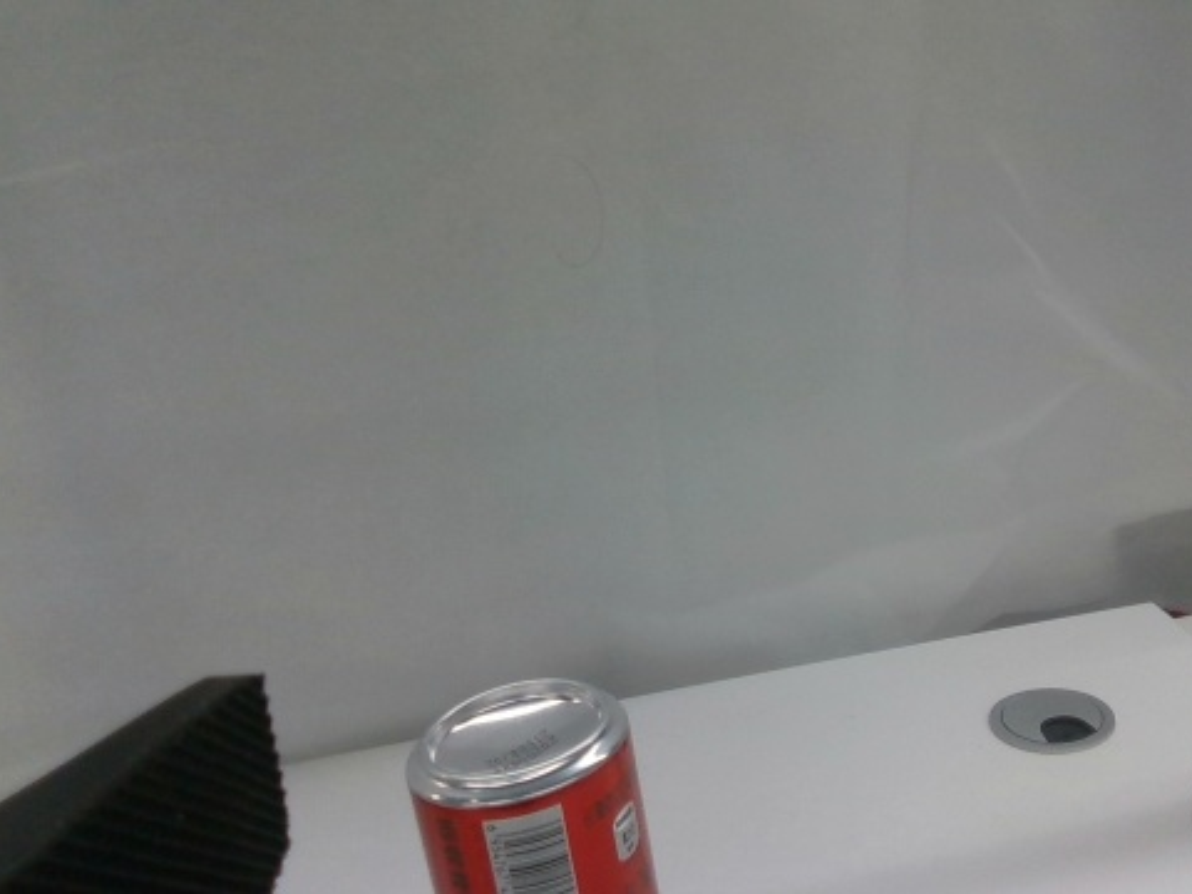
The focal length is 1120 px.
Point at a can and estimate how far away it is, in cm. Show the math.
Location: (522, 758)
Edges: (419, 817), (637, 778)
Size in the image = √((637 - 419)² + (817 - 778)²) = 221 px
Physical size ≈ 5.3 cm
Distance from the camera = focal length × physical size / size in the image = 1120 × 5.3 / 221 = 26.9 cm
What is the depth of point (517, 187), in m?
0.558
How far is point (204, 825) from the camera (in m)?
0.104
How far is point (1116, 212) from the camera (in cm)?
63.5
